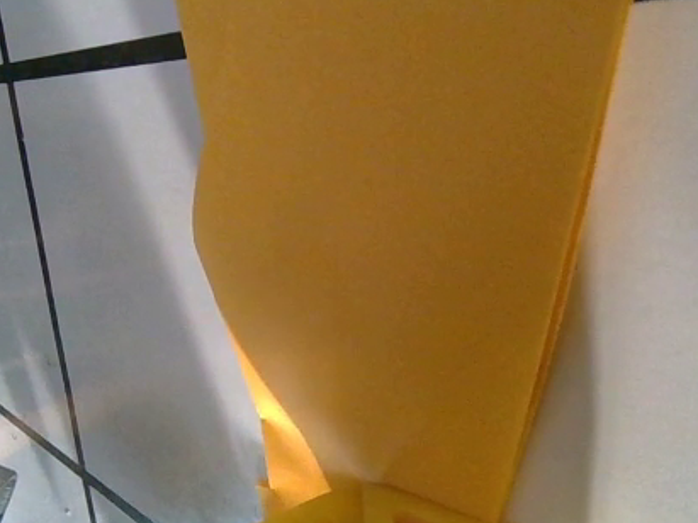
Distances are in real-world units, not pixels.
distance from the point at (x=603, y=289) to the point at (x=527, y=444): 2.0 cm
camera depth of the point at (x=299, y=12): 7.5 cm
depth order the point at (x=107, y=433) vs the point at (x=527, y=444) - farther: The point at (x=107, y=433)
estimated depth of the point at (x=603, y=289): 6.2 cm
